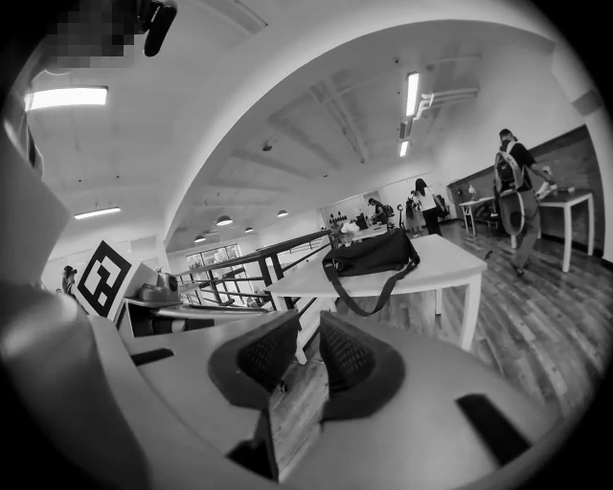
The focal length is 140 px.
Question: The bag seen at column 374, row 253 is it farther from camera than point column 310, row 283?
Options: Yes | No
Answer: No

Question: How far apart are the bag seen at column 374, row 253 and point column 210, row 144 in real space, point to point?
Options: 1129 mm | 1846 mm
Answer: 1846 mm

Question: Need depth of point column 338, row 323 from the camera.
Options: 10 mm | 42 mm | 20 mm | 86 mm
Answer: 86 mm

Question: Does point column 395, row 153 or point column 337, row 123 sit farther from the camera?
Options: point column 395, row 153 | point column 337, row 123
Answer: point column 395, row 153

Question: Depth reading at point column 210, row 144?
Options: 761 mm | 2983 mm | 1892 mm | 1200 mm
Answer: 1200 mm

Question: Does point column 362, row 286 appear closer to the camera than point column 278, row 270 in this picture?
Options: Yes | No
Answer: Yes

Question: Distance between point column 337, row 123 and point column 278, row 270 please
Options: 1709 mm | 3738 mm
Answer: 3738 mm

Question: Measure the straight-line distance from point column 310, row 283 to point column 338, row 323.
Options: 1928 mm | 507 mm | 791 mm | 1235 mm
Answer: 791 mm

